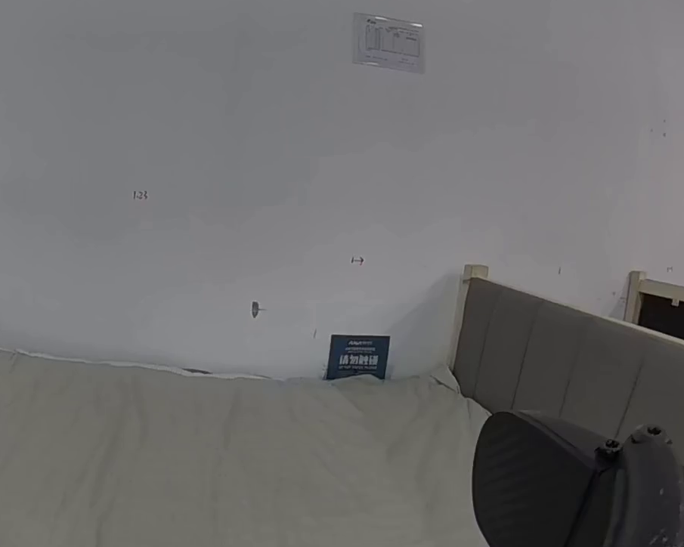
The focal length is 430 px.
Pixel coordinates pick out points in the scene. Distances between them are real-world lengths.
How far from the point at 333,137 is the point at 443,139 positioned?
1.124 ft

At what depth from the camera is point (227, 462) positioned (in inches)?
27.73

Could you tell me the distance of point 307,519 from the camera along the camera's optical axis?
59.1 centimetres

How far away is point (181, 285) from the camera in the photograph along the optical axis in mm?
1112

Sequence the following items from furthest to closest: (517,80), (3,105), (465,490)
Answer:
(517,80), (3,105), (465,490)

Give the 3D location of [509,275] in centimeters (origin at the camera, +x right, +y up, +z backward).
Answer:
(55.3, -1.9, -136.8)

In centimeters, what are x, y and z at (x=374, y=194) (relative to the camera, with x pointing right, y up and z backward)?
(9.6, 22.0, -121.1)

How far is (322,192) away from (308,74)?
0.336 meters

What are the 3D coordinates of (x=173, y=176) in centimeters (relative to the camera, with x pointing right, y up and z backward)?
(-44.7, 25.7, -106.2)

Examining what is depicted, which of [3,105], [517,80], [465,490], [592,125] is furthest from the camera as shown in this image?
[592,125]

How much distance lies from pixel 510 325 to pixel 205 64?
103.6cm

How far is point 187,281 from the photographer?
3.657ft

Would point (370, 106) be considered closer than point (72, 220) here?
No

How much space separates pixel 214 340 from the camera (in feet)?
3.793

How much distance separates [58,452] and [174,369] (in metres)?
0.523

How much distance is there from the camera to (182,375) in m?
1.077

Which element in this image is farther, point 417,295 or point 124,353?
point 417,295

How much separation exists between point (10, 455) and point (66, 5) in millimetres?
1191

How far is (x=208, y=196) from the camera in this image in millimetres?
1095

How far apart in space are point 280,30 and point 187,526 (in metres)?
1.184

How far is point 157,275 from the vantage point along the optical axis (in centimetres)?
109.1

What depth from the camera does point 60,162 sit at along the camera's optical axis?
97.2 centimetres

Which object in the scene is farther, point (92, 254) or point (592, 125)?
point (592, 125)
